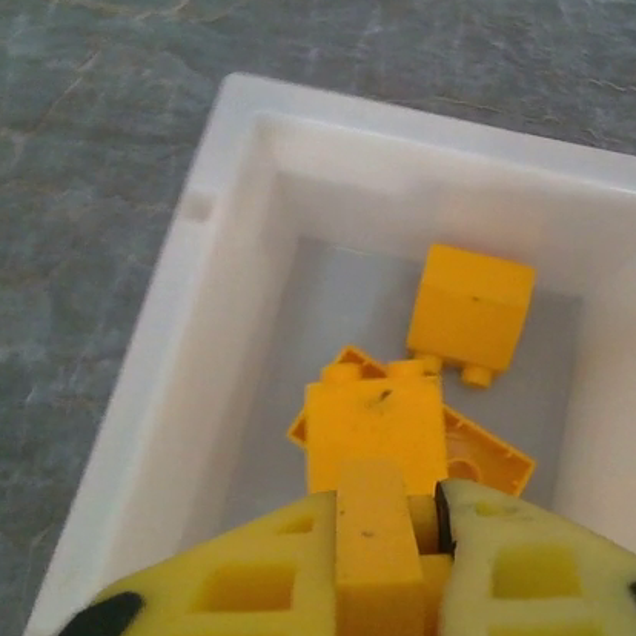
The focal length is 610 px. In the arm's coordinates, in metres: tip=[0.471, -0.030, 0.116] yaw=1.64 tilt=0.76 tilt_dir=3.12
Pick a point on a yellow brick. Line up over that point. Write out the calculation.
Yellow brick: at (374, 441)
Spot straight below the gripper: (402, 518)
Error right in the picture ≈ -0.003 m
Error up in the picture ≈ 0.014 m
Picture right, in the arm's axes = (cos(yaw), sin(yaw)) = (cos(1.64), sin(1.64)) = (-0.069, 0.998)
Picture up, in the arm's axes = (-sin(yaw), cos(yaw)) = (-0.998, -0.069)
Move = error right · picture right + error up · picture up = -0.003 · (-0.069, 0.998) + 0.014 · (-0.998, -0.069) = (-0.014, -0.004) m
Target = tip + move = (0.471, -0.030) + (-0.014, -0.004) = (0.457, -0.034) m
Distance to move = √((-0.014)² + (-0.004)²) = 0.015 m
Lined up to begin with (within 0.02 m)? 0.015 < 0.02, so yes
